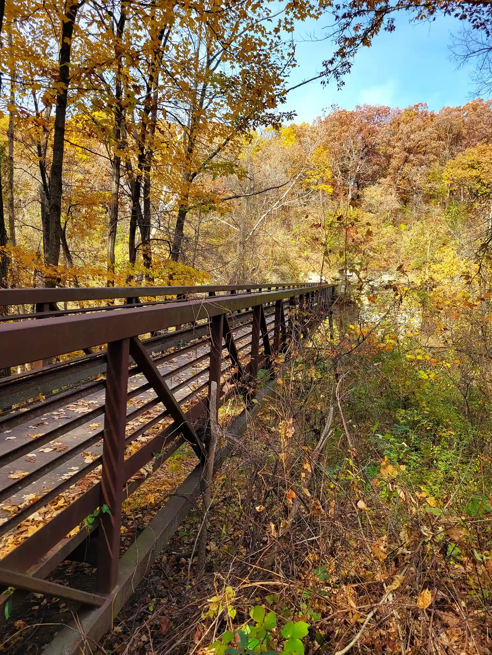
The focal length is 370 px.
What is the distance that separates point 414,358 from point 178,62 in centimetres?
782

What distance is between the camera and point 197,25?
22.5 feet

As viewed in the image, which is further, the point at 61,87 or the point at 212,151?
the point at 212,151

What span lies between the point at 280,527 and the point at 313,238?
136 inches

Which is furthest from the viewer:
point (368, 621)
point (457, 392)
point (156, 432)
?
point (457, 392)

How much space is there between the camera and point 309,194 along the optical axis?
772 inches

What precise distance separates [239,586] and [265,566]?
362 mm

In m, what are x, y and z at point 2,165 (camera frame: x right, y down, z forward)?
(-6.95, -4.63, 10.63)

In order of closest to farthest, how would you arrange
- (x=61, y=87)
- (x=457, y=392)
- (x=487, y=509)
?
(x=487, y=509) → (x=61, y=87) → (x=457, y=392)

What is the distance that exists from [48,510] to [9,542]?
299 millimetres

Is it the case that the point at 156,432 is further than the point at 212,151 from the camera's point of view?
No

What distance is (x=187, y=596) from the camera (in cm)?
239

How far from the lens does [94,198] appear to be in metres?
9.86

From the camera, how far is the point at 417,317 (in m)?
12.9

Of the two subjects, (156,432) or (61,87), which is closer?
(156,432)

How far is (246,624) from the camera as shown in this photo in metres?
1.64

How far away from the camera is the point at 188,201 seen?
8.73 metres

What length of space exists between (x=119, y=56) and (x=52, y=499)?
7.28 m

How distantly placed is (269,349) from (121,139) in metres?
5.34

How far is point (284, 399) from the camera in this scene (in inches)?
145

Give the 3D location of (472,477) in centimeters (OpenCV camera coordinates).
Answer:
(244, 162, 402)

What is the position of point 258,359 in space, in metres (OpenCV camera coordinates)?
(0.17, 0.42, 5.02)

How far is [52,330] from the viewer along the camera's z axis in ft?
4.10
